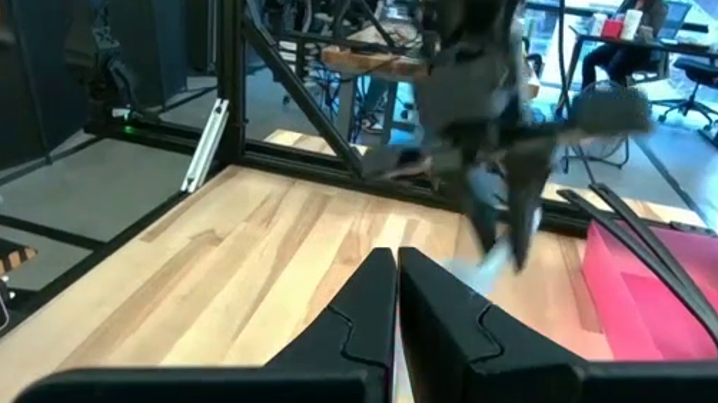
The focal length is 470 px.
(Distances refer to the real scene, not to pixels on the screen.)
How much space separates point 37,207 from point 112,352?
2.158m

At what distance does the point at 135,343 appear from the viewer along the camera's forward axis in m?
0.409

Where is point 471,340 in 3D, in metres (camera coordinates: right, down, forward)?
(0.016, 0.020, 0.066)

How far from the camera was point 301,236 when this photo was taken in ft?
1.941

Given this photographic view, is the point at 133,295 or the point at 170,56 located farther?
the point at 170,56

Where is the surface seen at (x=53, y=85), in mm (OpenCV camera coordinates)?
(-1625, -620, 2438)

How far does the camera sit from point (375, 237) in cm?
60.7

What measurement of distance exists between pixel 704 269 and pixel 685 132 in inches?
177.84

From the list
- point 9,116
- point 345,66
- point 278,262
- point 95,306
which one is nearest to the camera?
point 95,306

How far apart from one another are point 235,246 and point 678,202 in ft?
10.308

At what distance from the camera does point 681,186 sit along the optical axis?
3.085 metres

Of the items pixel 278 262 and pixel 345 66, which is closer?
pixel 278 262

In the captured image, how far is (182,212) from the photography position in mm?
613

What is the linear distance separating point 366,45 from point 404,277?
175.6cm

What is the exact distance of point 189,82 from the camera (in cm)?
360.3

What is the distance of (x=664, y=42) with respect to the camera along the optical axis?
3.501 meters

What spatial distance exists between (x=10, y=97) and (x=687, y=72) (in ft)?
15.517

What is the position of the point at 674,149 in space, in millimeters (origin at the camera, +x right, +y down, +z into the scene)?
(2583, -428, 3771)

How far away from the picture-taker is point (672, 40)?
3.638m

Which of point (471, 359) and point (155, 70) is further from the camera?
point (155, 70)

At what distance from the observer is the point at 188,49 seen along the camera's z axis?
3472mm

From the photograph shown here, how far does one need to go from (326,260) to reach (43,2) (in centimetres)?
253.3

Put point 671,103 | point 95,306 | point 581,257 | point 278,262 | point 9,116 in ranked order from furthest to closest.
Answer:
point 671,103, point 9,116, point 581,257, point 278,262, point 95,306
